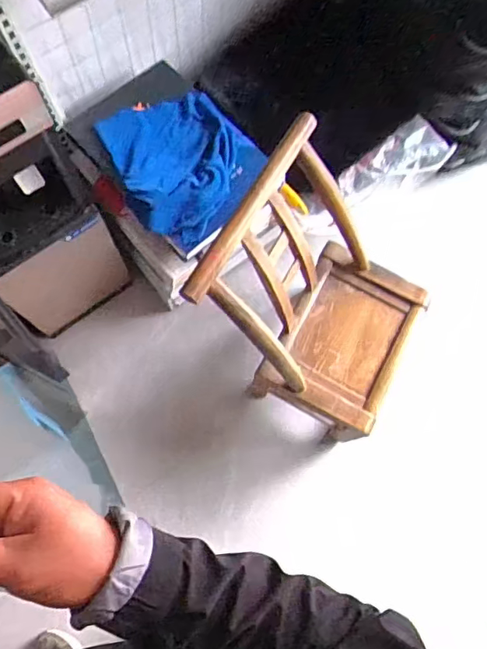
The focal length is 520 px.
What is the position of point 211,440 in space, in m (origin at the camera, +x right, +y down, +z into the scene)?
(-0.092, 0.330, 1.472)

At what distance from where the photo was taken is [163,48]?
1269 millimetres

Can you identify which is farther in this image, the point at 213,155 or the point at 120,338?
the point at 120,338

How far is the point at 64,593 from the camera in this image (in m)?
0.340

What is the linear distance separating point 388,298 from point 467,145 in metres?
0.611

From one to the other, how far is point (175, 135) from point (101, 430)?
2.820 feet

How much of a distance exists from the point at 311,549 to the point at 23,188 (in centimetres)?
101.3

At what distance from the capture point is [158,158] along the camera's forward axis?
117.7 centimetres

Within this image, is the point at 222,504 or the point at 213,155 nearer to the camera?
the point at 213,155

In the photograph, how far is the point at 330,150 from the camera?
4.407 ft

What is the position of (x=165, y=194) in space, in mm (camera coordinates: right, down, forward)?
(-171, -283, 1133)

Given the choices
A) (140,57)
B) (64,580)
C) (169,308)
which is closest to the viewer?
(64,580)

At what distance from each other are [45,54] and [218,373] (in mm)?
878

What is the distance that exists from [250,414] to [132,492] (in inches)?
16.23

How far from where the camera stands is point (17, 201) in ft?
3.529

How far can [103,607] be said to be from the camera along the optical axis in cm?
34.6

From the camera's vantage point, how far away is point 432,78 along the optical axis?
1.247 m

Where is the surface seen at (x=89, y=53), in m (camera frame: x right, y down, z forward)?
(-0.344, -0.604, 1.156)

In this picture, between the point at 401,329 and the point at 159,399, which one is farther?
the point at 159,399

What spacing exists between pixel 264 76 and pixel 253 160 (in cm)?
26.9

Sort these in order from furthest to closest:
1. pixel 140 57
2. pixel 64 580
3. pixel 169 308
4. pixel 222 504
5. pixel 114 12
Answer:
pixel 169 308 → pixel 222 504 → pixel 140 57 → pixel 114 12 → pixel 64 580

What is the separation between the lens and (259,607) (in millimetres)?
397

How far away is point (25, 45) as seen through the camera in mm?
1040
